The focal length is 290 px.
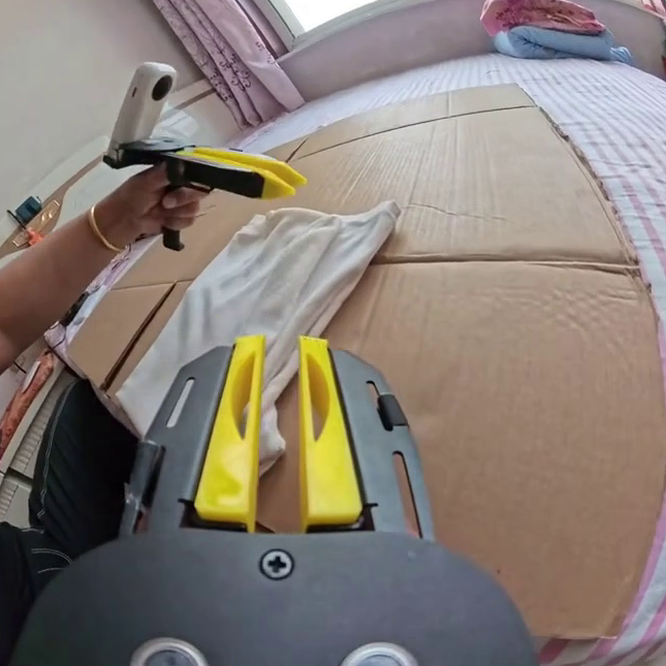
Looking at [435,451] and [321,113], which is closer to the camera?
[435,451]

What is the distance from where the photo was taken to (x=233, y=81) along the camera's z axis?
2.93m

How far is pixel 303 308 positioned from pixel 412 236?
27.0 centimetres

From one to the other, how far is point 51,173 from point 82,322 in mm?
1946

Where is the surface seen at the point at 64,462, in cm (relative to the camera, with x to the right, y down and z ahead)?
(-108.7, 54.6, 78.3)

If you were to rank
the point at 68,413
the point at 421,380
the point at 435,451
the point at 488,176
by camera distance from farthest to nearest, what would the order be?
the point at 68,413
the point at 488,176
the point at 421,380
the point at 435,451

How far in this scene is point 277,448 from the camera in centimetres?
37.9

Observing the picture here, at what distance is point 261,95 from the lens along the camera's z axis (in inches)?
123.13

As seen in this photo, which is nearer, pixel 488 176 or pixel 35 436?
pixel 488 176

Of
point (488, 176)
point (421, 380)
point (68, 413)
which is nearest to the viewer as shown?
point (421, 380)

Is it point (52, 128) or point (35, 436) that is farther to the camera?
point (52, 128)

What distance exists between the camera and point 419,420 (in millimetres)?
359

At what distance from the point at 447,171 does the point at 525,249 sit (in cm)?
37.6

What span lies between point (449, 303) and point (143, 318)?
3.278 ft

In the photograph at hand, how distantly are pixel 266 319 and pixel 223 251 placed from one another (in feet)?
1.53

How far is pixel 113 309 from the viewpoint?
1.20m

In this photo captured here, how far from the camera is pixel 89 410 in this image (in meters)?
0.95

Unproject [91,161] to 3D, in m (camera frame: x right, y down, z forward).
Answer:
(-2.424, -1.866, 2.021)

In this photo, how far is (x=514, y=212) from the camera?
491 mm

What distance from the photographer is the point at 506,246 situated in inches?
17.87

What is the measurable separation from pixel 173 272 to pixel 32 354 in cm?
238.8

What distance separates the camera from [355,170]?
928 millimetres

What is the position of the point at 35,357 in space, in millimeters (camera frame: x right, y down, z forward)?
(-2830, 226, 1814)
